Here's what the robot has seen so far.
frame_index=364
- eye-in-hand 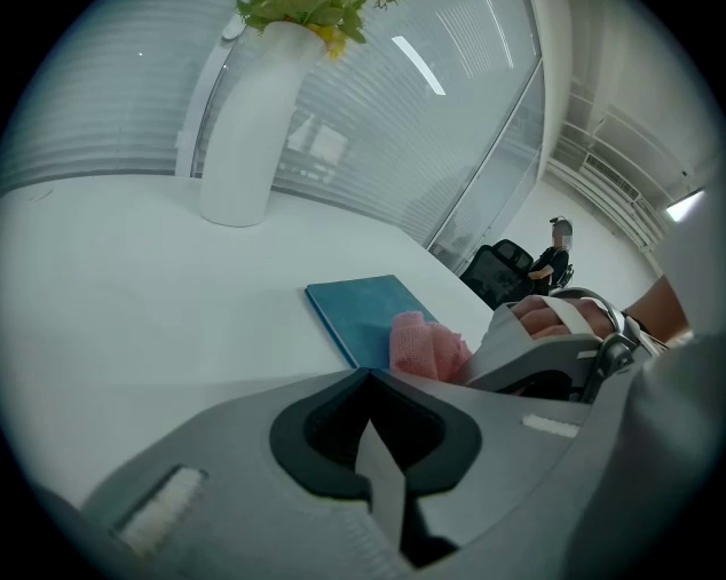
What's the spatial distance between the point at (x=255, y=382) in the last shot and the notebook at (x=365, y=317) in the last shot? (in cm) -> 11.3 centimetres
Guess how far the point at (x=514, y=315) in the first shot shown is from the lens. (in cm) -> 10.0 centimetres
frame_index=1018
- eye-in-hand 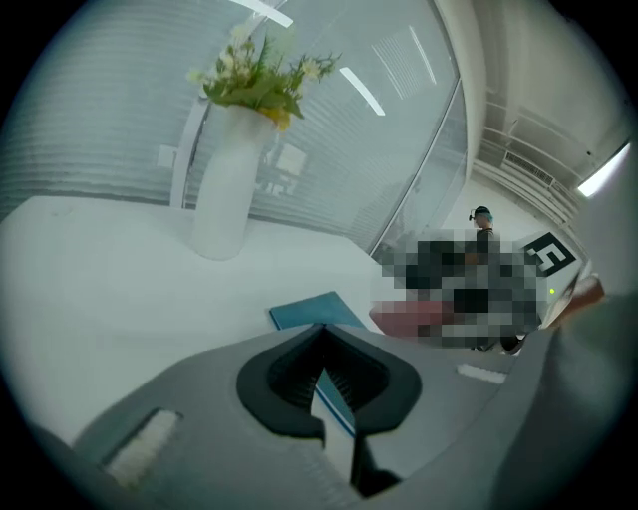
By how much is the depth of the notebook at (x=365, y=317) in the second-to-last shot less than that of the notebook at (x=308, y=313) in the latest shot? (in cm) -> 6.8 centimetres
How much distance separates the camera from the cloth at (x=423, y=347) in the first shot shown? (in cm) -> 12.5 centimetres
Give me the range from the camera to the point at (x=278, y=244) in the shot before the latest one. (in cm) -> 21.1 centimetres
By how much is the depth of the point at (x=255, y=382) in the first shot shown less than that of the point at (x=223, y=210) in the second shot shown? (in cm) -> 12.3 centimetres
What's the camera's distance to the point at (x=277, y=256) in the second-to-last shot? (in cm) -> 19.2 centimetres
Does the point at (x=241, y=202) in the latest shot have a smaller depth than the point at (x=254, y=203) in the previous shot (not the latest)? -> No
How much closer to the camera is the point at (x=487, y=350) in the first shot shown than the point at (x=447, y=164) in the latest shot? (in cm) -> 95.9 centimetres
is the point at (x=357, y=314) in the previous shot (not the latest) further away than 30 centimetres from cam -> No
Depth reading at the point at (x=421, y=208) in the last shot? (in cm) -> 118.7 centimetres
